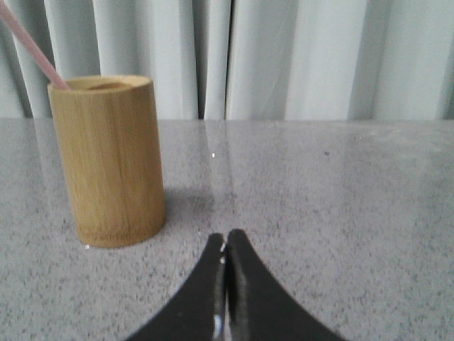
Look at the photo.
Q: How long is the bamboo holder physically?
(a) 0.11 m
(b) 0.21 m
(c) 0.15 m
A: c
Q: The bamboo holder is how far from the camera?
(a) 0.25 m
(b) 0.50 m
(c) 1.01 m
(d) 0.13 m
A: a
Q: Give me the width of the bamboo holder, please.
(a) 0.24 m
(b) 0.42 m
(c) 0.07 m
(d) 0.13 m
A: c
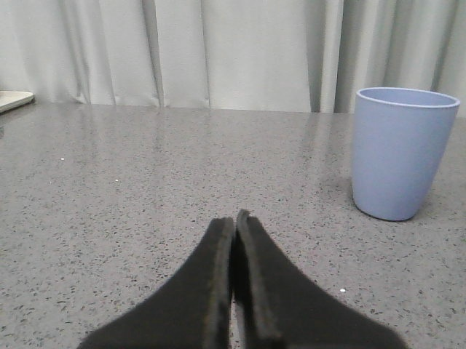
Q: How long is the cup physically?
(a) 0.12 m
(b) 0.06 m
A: a
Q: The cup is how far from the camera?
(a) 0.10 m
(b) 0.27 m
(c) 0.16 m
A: b
